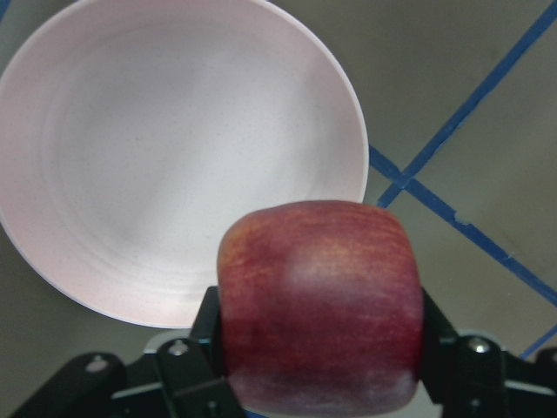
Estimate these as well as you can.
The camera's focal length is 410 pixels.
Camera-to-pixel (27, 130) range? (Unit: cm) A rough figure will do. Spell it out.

Twenty centimetres.

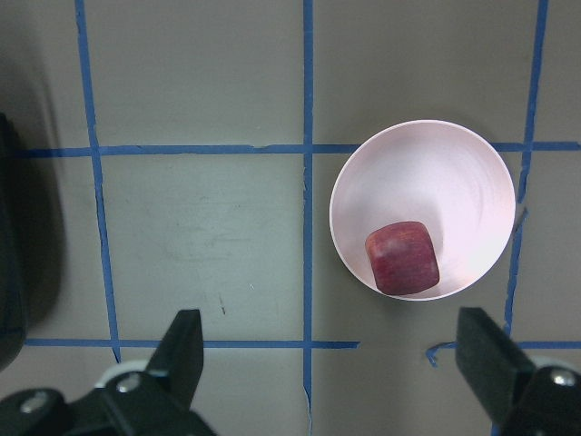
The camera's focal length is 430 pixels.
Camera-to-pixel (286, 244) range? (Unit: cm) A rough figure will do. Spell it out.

Forty-nine centimetres.

